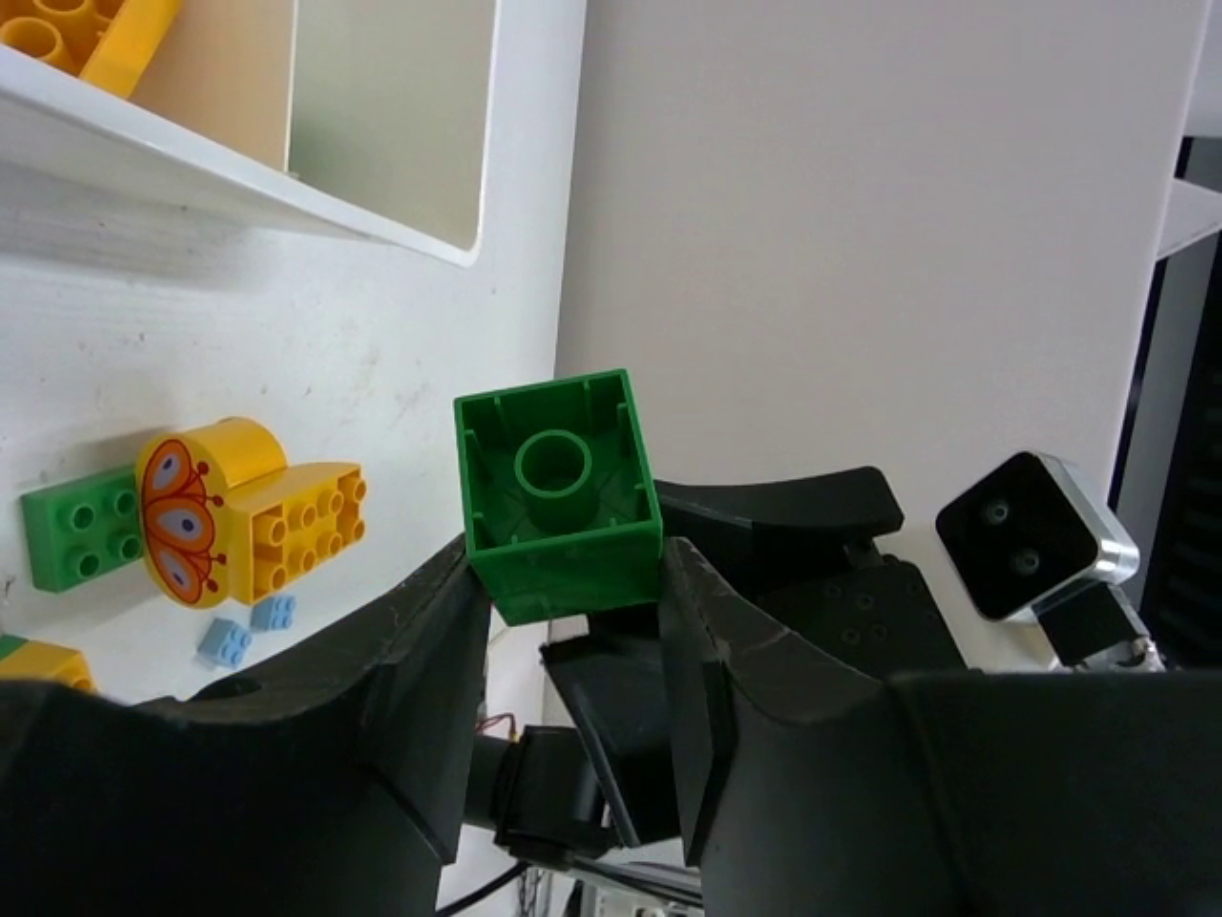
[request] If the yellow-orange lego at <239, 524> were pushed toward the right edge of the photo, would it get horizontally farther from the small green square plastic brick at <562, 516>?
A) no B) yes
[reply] A
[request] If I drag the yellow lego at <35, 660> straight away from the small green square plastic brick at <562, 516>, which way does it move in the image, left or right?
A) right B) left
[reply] B
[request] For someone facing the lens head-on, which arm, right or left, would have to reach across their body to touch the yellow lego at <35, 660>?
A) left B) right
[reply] A
